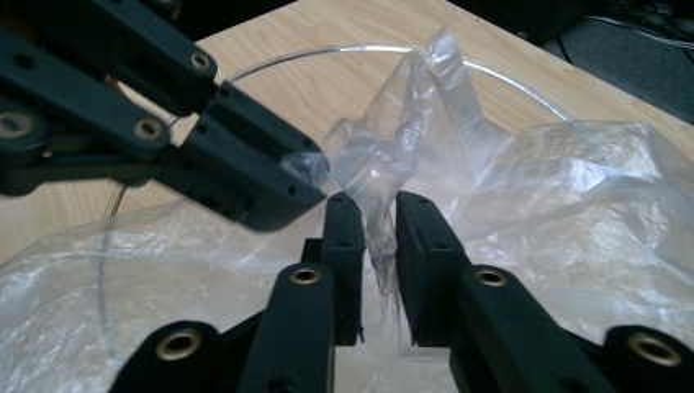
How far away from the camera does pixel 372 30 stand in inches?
17.85

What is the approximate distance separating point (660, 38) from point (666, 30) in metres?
0.075

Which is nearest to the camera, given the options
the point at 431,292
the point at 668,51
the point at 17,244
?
the point at 431,292

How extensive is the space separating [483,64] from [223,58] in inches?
12.17

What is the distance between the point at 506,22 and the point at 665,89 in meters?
0.625

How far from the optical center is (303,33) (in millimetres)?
457

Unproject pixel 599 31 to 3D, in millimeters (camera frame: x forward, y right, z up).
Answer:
(1529, 1098, 711)

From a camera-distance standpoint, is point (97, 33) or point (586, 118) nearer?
point (97, 33)

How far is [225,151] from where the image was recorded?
93 millimetres

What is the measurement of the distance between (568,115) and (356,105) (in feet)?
0.694

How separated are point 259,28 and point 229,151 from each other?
44.2cm

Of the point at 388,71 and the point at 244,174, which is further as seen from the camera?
the point at 388,71

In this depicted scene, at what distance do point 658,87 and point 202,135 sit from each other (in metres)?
1.750

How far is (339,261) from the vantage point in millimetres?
72

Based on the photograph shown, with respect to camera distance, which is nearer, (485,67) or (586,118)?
(586,118)

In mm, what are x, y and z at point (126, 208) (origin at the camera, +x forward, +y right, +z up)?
(312, -193, -11)

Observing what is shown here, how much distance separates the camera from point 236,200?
3.38 inches

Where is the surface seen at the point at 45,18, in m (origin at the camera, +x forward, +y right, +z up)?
(0.092, -0.078, 0.046)

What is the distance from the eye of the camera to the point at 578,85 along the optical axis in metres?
0.375

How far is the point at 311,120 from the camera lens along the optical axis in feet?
1.188

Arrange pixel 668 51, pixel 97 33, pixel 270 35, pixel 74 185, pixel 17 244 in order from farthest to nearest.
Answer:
pixel 668 51
pixel 270 35
pixel 74 185
pixel 17 244
pixel 97 33

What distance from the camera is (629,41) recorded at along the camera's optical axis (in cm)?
148.0

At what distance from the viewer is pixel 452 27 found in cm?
45.0
